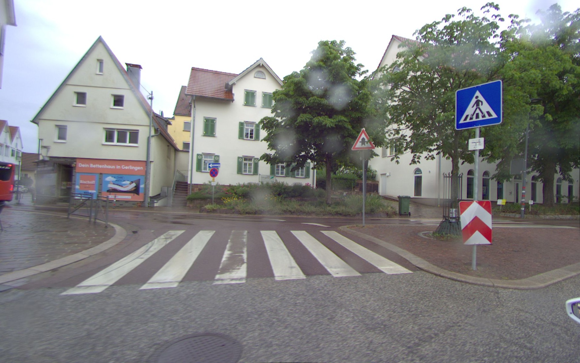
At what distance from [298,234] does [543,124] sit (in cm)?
1790

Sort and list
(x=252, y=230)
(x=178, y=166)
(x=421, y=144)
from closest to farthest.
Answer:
1. (x=421, y=144)
2. (x=252, y=230)
3. (x=178, y=166)

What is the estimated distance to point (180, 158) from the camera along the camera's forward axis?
109 ft

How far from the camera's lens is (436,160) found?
23.7 meters

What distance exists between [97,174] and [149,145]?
4.14m

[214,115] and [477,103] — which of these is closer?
[477,103]

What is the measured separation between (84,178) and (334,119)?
18490 mm

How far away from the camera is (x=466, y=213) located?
17.6 ft

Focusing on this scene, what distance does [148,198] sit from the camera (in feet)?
71.7

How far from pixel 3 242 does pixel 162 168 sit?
2074 centimetres

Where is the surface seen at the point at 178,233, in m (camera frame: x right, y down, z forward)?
(-3.42, 1.43, 8.91)

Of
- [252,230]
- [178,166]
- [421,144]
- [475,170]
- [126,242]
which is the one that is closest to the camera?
[421,144]

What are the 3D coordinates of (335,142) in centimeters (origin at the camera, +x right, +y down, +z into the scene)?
(253, -228, 1737)

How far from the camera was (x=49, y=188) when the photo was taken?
78.7ft

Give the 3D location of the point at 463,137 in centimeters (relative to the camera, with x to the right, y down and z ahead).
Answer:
(543, -142, 943)

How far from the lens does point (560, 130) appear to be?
17.1 meters

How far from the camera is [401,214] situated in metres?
16.5

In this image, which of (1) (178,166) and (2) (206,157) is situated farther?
(1) (178,166)

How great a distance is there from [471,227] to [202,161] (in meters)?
20.5

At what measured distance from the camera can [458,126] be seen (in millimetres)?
5614

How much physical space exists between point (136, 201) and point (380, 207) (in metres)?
16.6

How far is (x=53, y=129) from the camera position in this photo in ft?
69.4

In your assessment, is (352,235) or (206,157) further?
(206,157)
